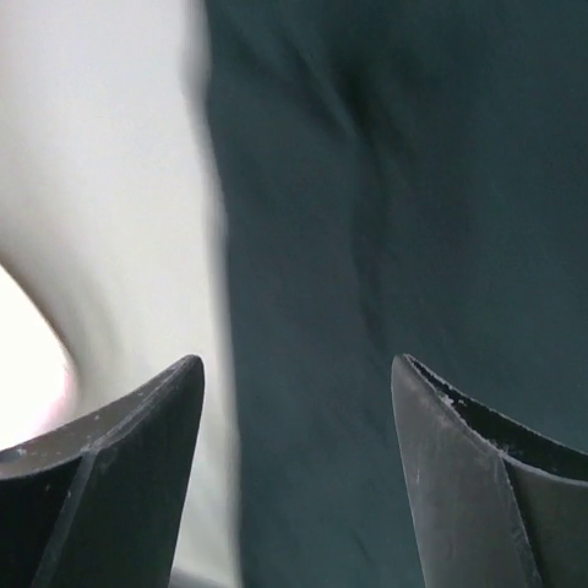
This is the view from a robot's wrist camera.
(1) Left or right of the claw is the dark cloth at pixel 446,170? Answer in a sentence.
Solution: To grasp the dark cloth at pixel 446,170, the jaws have to slide right.
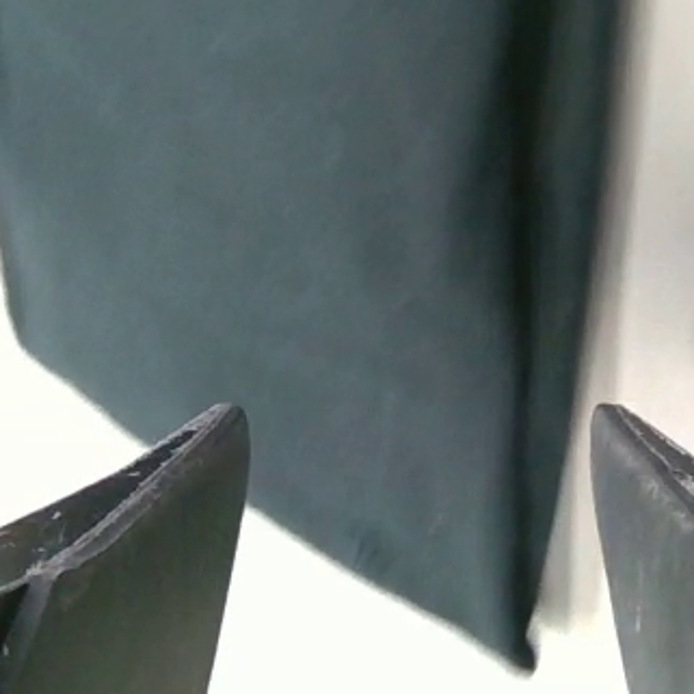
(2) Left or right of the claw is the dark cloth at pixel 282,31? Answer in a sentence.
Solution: To grasp the dark cloth at pixel 282,31, the jaws have to slide left.
